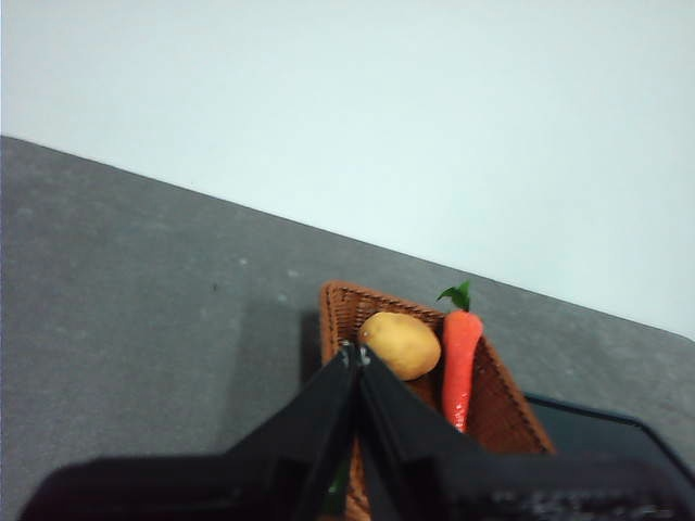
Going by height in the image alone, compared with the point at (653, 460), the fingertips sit higher.
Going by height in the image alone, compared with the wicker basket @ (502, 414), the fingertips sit higher.
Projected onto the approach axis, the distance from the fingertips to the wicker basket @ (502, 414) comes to 253 mm.
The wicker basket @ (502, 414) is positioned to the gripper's right.
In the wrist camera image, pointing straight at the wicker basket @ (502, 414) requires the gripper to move down.
